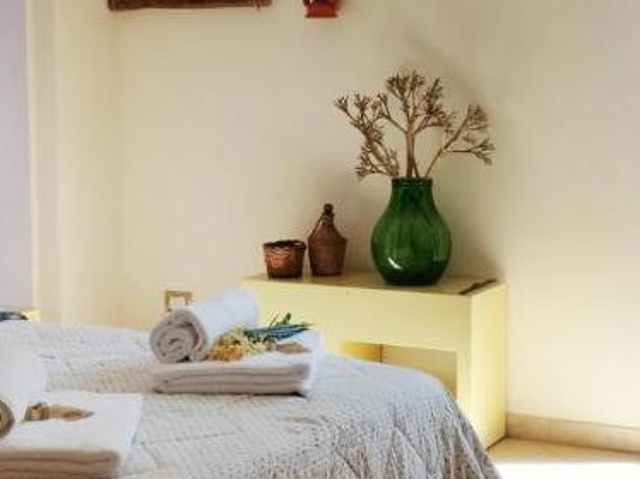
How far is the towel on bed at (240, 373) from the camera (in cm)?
273.6
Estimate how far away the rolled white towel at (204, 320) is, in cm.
287.3
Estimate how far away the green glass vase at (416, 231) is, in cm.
418.4
